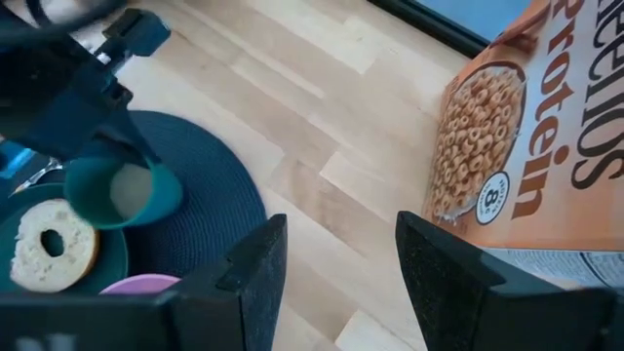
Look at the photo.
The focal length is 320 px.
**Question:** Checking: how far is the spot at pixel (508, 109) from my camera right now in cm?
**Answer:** 24

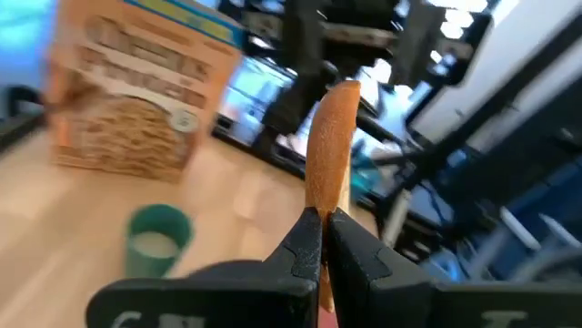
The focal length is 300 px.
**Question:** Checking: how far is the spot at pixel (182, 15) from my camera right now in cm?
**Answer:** 37

